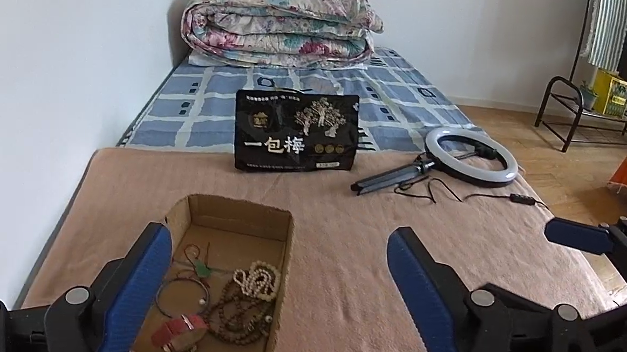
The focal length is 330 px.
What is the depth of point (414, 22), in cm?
161.4
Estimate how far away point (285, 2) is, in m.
1.089
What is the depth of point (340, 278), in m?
0.431
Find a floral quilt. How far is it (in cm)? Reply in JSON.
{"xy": [249, 21], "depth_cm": 113.8}
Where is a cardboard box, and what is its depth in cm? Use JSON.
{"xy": [240, 233], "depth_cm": 49.2}
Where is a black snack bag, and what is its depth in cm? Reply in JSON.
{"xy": [285, 130], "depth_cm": 61.8}
